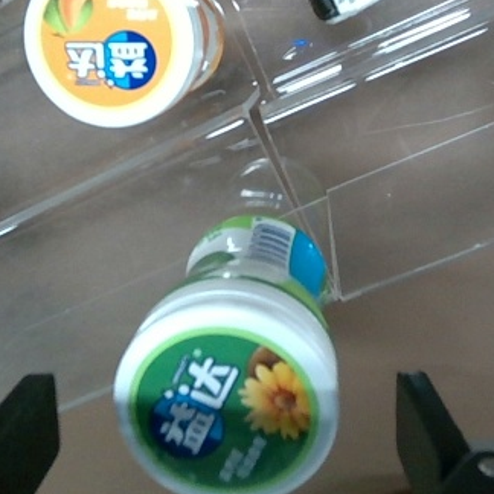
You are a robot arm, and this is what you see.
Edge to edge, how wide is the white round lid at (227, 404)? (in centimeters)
Approximately 5.4 cm
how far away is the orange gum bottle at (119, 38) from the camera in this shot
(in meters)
Approximately 0.182 m
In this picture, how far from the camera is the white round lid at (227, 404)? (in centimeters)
Approximately 13.9 cm
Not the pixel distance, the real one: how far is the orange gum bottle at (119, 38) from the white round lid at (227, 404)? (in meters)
Approximately 0.112 m
